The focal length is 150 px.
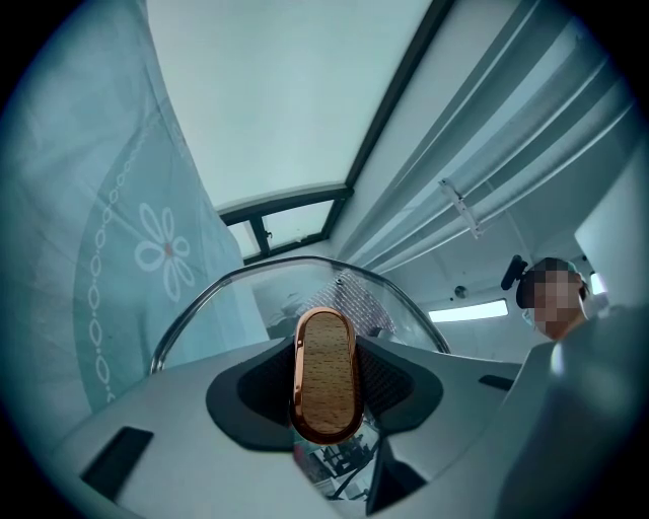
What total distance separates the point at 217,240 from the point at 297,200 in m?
0.829

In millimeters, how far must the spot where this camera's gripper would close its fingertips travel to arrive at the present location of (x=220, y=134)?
961

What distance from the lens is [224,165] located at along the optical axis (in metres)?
0.707

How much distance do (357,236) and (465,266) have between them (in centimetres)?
169.9

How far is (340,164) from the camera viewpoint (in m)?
1.119

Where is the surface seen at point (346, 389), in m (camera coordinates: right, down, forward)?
(0.012, 0.074, 0.072)

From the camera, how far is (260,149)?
729 mm

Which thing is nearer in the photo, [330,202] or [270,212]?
[270,212]

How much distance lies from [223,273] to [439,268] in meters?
2.854

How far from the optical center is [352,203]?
57.74 inches

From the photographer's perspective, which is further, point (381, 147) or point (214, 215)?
point (381, 147)

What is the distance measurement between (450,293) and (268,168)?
9.833 feet

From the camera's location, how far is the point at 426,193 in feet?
3.261

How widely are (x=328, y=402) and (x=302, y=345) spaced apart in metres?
0.038

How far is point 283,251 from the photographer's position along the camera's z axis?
1.957 meters

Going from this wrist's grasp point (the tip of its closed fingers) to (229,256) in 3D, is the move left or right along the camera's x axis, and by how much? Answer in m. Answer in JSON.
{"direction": "left", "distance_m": 0.418}

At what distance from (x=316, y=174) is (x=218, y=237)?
0.930 meters

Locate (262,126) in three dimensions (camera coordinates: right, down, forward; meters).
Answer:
(-0.325, -0.702, 0.606)

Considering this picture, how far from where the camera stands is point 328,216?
1757 millimetres

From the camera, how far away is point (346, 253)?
2339 mm

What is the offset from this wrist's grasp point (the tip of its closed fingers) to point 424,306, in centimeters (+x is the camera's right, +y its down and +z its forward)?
(200.2, 86.8, 259.4)

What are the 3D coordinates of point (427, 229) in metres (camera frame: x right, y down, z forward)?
(0.854, -0.263, 1.120)

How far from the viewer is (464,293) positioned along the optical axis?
73.12 inches

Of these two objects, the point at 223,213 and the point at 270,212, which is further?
the point at 270,212

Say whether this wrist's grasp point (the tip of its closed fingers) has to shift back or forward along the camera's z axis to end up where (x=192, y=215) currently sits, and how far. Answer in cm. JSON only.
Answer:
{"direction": "forward", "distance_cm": 20.0}

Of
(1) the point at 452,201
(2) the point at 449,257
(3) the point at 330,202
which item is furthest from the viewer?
(2) the point at 449,257

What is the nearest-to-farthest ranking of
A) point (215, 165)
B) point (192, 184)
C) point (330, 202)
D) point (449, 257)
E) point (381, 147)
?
point (192, 184)
point (215, 165)
point (381, 147)
point (330, 202)
point (449, 257)
